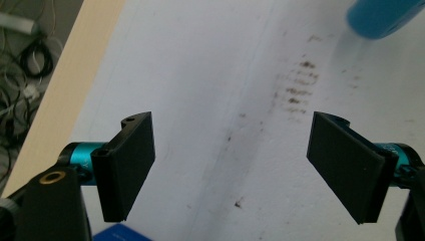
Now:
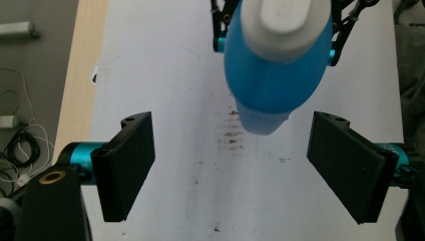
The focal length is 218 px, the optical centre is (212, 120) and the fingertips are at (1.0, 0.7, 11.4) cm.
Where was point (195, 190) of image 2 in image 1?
[225, 148]
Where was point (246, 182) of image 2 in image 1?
[295, 158]
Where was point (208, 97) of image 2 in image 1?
[279, 35]
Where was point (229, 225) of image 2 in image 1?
[255, 204]
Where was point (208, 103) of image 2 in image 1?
[276, 43]
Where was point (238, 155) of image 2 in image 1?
[295, 120]
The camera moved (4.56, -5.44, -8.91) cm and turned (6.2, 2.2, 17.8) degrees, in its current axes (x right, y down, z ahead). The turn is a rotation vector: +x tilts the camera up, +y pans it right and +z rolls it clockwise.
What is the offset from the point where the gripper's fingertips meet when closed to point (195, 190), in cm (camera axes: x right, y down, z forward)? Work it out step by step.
Same point in image 1: (225, 148)
Lens distortion: small
Corrected for the turn = (225, 148) rotated by (-6.2, -2.2, -17.8) degrees = (229, 168)
Disparity in x = 229 - 195 = 34 px
Pixels from centre = 229 - 212 = 17 px
Depth = (focal length * move right - pixels from centre * move ahead) / disparity = (218 * 4.56 - 17 * (-8.91)) / 34 = (994.08 - (-151.47)) / 34 = 1145.55 / 34 = 33.7 cm
Right of the camera = (x - centre x) * depth / focal length = (195 - 212) * 33.7 / 218 = -2.6 cm
Down from the camera = (y - centre y) * depth / focal length = (190 - 120) * 33.7 / 218 = 10.8 cm
Offset = (right, down, depth) - fingertips = (-2.6, 10.8, 33.7) - (1.0, 0.7, 11.4) = (-3.6, 10.1, 22.3) cm
Would the fingertips close on that exact spot? no
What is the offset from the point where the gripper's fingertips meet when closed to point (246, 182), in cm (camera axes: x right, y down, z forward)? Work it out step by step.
Same point in image 1: (295, 158)
Lens distortion: small
Corrected for the turn = (295, 158) rotated by (-6.2, -2.2, -17.8) degrees = (298, 155)
Disparity in x = 298 - 246 = 52 px
Pixels from centre = 298 - 212 = 86 px
Depth = (focal length * move right - pixels from centre * move ahead) / disparity = (218 * 4.56 - 86 * (-8.91)) / 52 = (994.08 - (-766.26)) / 52 = 1760.34 / 52 = 33.9 cm
Right of the camera = (x - centre x) * depth / focal length = (246 - 212) * 33.9 / 218 = 5.3 cm
Down from the camera = (y - centre y) * depth / focal length = (182 - 120) * 33.9 / 218 = 9.6 cm
Offset = (right, down, depth) - fingertips = (5.3, 9.6, 33.9) - (1.0, 0.7, 11.4) = (4.3, 8.9, 22.5) cm
Would the fingertips close on that exact spot? no
